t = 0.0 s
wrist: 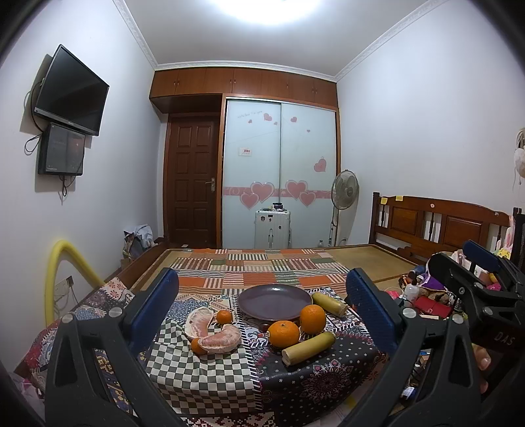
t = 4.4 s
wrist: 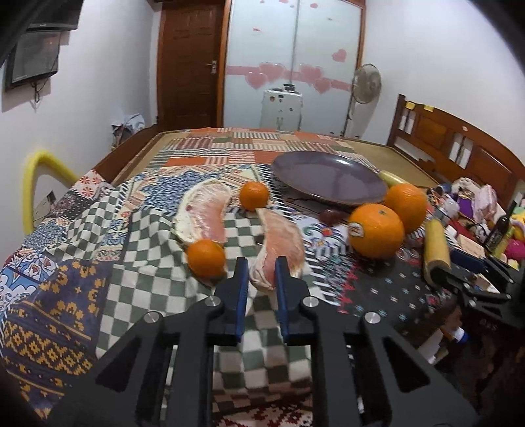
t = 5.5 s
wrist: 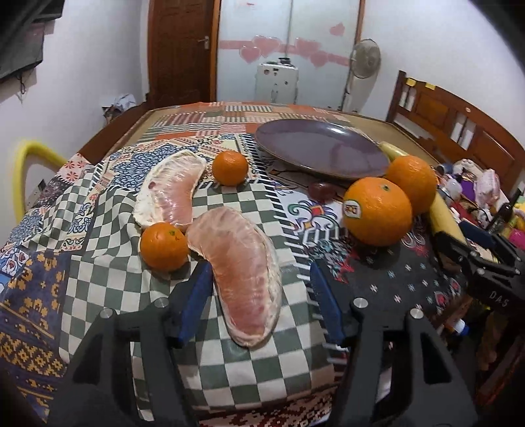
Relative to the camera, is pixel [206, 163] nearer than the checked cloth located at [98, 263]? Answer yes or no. no
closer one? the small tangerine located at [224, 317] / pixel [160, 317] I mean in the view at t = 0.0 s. pixel [160, 317]
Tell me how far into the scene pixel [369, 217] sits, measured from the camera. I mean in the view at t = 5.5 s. 0.13 meters
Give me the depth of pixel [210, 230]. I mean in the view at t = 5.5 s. 0.13 meters
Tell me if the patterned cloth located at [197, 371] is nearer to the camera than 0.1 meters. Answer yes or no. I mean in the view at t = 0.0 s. no
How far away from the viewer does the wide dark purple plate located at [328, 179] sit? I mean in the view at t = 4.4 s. 0.32 meters
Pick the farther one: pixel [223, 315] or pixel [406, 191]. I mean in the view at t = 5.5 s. pixel [406, 191]
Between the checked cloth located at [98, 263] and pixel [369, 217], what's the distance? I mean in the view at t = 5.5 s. 0.20 meters
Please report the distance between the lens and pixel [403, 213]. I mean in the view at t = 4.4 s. 0.20 meters
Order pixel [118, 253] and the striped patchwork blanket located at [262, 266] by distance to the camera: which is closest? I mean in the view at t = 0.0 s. the striped patchwork blanket located at [262, 266]
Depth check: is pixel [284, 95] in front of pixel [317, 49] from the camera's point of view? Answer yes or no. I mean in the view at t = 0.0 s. no
